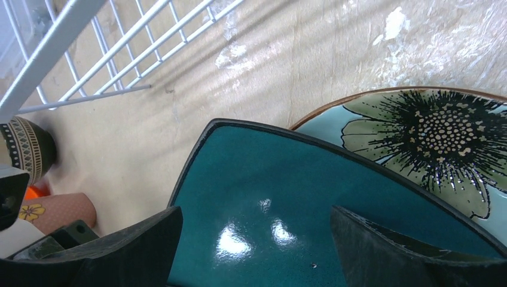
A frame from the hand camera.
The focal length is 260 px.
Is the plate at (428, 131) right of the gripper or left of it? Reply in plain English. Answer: Right.
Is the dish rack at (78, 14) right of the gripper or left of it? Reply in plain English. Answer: Left.
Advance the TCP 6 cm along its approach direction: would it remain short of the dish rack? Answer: no
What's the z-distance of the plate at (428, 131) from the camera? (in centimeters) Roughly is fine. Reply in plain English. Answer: 13 cm, roughly.
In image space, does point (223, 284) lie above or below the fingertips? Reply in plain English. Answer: In the picture, point (223, 284) is below the fingertips.
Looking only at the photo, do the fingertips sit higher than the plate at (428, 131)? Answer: No.
